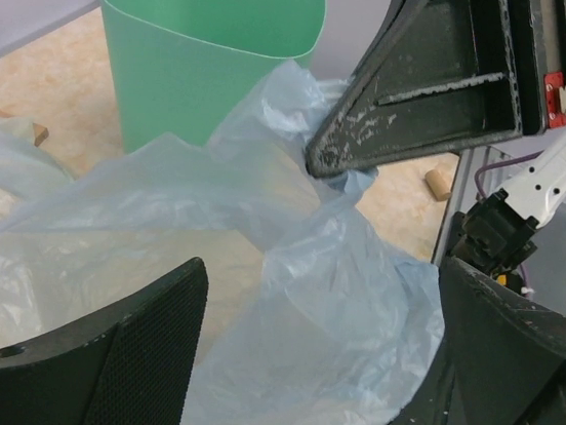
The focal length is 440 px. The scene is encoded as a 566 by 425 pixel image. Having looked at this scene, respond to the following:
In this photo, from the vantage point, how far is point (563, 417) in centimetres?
6.7

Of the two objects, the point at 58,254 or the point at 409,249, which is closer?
the point at 58,254

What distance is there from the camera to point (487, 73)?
0.163m

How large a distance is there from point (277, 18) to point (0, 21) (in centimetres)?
45.1

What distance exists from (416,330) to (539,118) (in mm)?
204

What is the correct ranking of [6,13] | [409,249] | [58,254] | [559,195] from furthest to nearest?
[6,13]
[409,249]
[559,195]
[58,254]

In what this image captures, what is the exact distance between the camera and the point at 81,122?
65.0 centimetres

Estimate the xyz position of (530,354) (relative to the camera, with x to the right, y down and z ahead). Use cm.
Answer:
(4.6, 2.6, 7.8)

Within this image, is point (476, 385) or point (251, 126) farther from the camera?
point (251, 126)

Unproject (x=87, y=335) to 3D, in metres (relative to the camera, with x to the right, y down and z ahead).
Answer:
(-0.037, 0.023, 0.088)

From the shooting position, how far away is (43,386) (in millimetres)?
66

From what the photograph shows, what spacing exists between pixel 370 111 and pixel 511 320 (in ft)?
0.327

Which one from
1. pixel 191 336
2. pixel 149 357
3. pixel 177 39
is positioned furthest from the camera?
pixel 177 39

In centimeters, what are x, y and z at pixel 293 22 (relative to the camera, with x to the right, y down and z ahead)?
(1.4, -23.1, 53.7)

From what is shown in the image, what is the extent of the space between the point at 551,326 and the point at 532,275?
2.145ft

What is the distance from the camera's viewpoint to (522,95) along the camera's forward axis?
15.5 cm

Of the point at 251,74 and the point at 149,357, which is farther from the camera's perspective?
the point at 251,74

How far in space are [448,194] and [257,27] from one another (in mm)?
390

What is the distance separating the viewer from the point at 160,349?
109mm

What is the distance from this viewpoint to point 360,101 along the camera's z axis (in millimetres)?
165

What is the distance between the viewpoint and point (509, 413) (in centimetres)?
8.8

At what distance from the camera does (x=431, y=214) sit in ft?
2.241

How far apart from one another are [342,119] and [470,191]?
0.639 metres
